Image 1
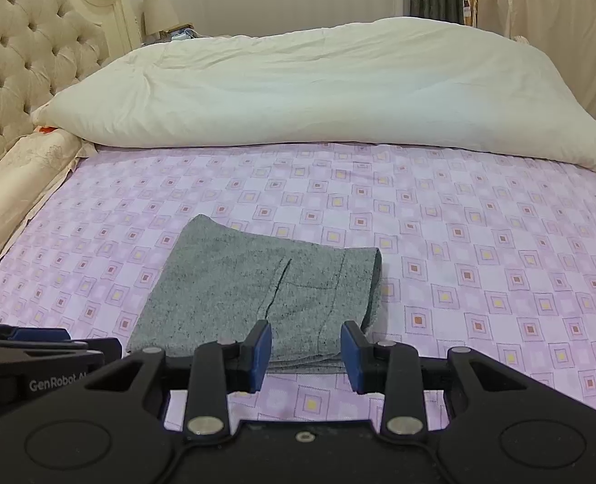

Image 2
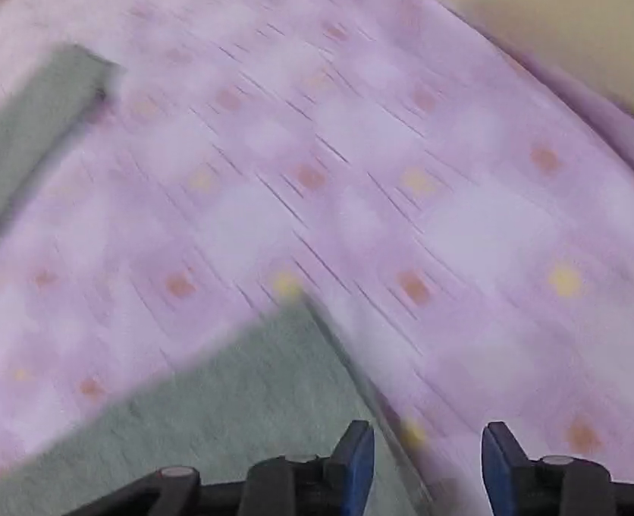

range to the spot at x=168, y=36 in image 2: 359 mm
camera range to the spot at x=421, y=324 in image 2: 203 mm
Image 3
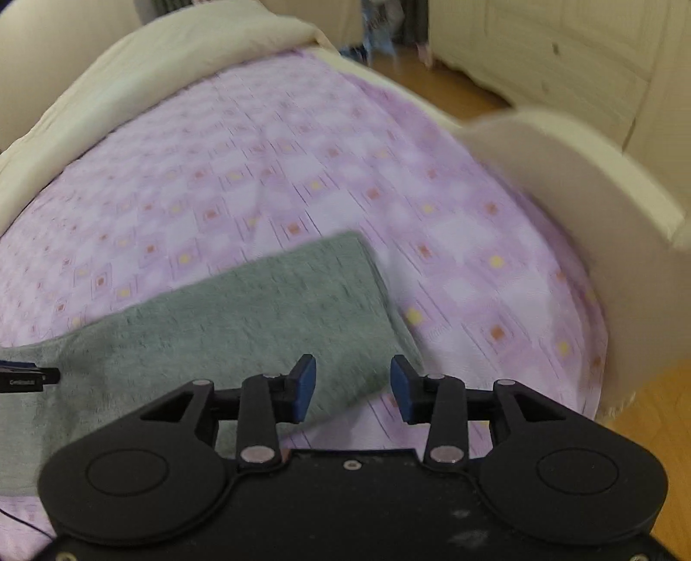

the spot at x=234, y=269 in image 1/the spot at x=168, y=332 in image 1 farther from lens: The spot at x=234, y=269 in image 1
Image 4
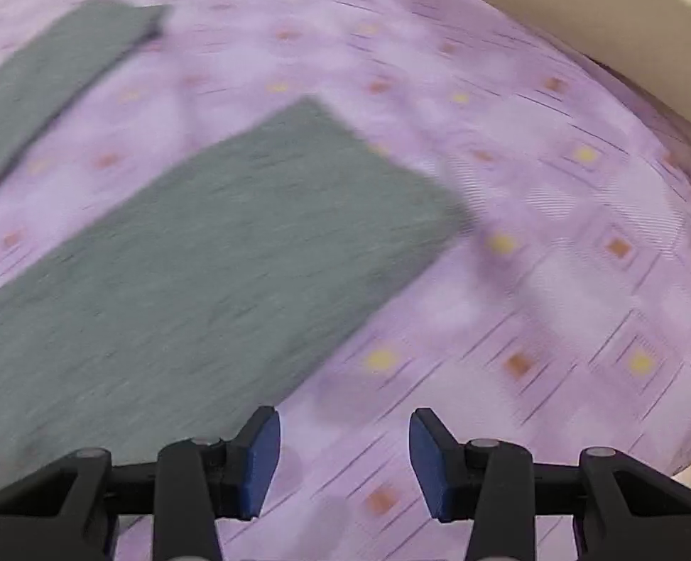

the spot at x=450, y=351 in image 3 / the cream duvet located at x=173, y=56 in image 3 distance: 838 mm
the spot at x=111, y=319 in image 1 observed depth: 412 mm
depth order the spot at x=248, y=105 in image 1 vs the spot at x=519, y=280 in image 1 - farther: The spot at x=248, y=105 in image 1
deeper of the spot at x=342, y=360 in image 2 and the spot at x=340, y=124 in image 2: The spot at x=340, y=124 in image 2
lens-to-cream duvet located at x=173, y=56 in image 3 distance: 523 mm
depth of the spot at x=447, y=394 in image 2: 188 mm
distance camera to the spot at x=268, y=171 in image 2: 258 mm
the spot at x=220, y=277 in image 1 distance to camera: 437 mm
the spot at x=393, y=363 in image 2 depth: 198 mm
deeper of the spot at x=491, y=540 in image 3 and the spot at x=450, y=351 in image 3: The spot at x=450, y=351 in image 3
